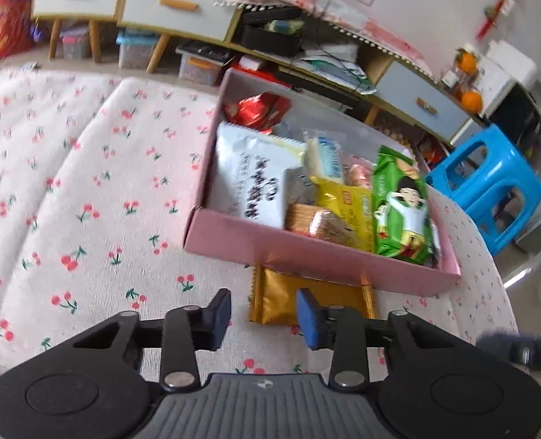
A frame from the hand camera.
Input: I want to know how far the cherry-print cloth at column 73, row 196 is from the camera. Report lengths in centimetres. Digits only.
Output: 16.7
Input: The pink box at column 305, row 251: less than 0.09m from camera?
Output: no
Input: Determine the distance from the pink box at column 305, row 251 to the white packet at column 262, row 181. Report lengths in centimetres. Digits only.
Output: 5.2
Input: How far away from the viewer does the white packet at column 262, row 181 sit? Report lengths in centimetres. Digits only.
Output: 18.4
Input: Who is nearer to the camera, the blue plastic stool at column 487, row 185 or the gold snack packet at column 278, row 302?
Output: gold snack packet
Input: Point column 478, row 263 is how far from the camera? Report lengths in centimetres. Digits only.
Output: 35.1
